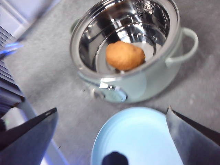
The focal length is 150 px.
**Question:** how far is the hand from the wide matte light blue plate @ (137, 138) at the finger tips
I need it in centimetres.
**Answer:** 23.5 centimeters

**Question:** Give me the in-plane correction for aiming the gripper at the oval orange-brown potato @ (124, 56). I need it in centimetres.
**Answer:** 2.6 centimeters to the right, 0.5 centimeters up

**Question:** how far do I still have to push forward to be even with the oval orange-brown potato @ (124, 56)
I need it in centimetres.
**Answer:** 21.0 centimeters

